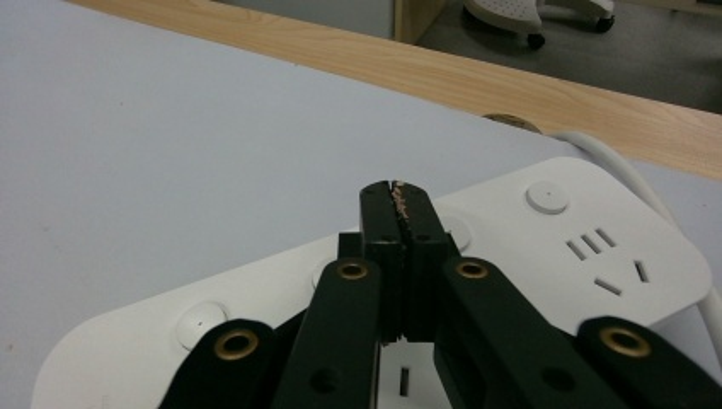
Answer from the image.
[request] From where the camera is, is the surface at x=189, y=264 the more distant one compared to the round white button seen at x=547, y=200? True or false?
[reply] true
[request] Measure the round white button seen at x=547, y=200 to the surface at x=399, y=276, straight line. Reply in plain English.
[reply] As the crow flies, the round white button seen at x=547, y=200 to the surface at x=399, y=276 is 82mm.
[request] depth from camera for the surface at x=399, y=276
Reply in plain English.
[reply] The distance from the camera to the surface at x=399, y=276 is 80mm.
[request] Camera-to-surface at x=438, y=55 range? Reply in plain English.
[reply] Measured from the camera, the surface at x=438, y=55 is 305mm away.
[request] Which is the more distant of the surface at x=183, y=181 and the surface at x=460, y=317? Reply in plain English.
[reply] Of the surface at x=183, y=181 and the surface at x=460, y=317, the one sitting further away is the surface at x=183, y=181.
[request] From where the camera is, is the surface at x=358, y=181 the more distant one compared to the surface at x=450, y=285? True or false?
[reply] true
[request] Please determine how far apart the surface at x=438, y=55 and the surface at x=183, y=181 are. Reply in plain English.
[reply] In the real scene, the surface at x=438, y=55 and the surface at x=183, y=181 are separated by 223mm, point to point.
